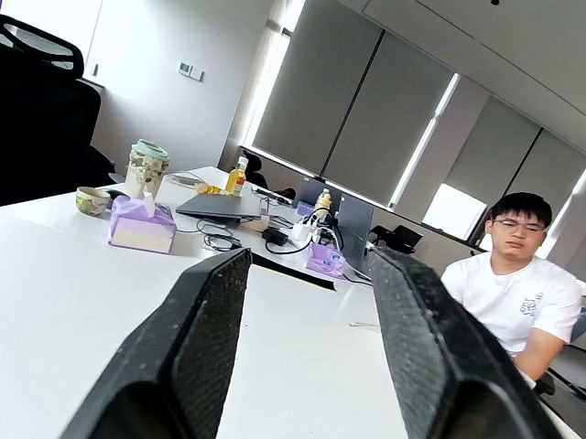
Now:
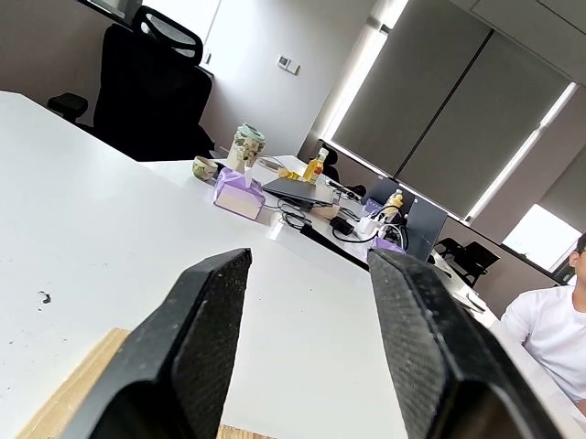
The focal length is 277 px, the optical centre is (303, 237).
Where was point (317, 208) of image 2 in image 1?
[244, 223]
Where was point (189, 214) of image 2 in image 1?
[69, 266]
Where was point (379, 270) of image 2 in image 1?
on the gripper
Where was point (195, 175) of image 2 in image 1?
[81, 210]
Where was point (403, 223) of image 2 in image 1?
[334, 223]
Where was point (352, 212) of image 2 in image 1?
[285, 219]
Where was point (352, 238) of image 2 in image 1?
[288, 248]
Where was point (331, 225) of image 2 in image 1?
[264, 238]
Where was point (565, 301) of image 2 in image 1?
[485, 267]
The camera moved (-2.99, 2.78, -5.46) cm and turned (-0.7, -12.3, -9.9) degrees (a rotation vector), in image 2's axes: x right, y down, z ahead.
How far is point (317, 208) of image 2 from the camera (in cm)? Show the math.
Match in image 1: (244, 223)
Lens distortion: small
Without the rotation = (244, 223) rotated by (0.7, 12.3, 9.9) degrees = (308, 215)
Parallax in x = 308 - 317 = -9 px, too small to triangulate
Depth by eye ≈ 97.1 cm
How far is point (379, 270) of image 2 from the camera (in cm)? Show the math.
Match in image 1: it moves with the camera, so can't triangulate
Depth by eye ≈ 8.8 cm
